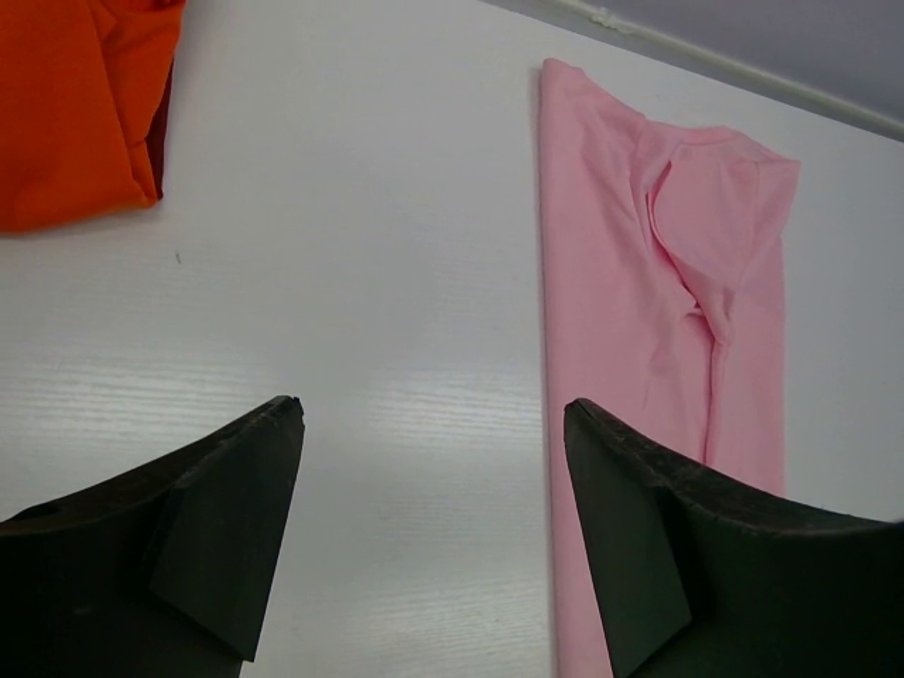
- the cloth @ [664, 215] left-right relation to gripper: right
- the cloth @ [664, 215] depth along approach from the jaw tips: 0.29 m
